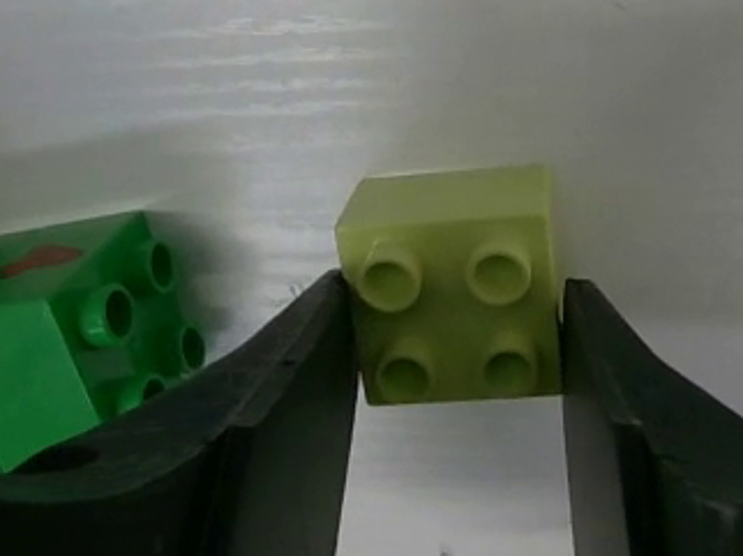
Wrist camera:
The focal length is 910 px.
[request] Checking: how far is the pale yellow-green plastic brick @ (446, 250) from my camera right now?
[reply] 0.129 m
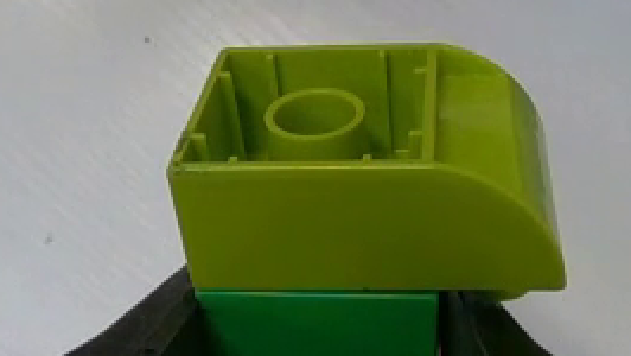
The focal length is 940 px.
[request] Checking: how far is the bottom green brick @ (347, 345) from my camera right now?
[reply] 0.127 m
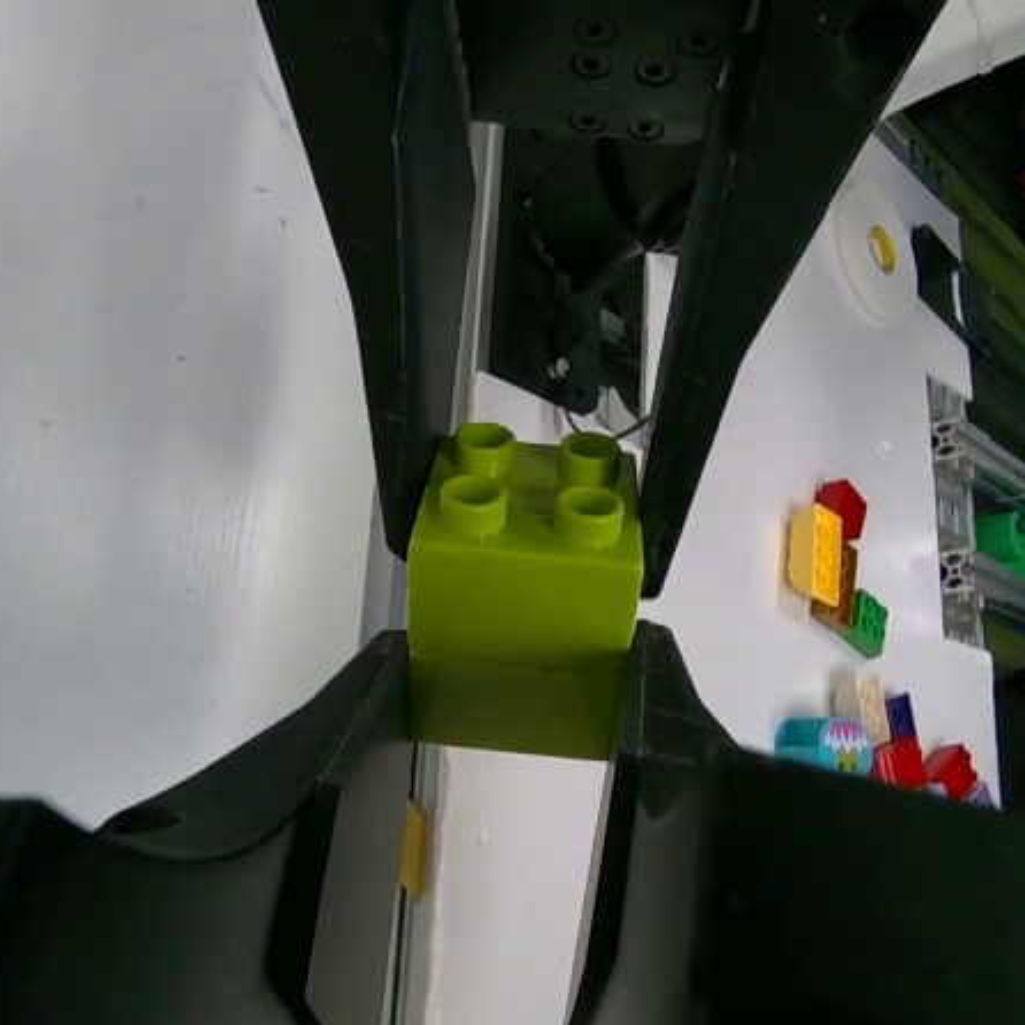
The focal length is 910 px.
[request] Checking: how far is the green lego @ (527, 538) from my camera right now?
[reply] 0.126 m
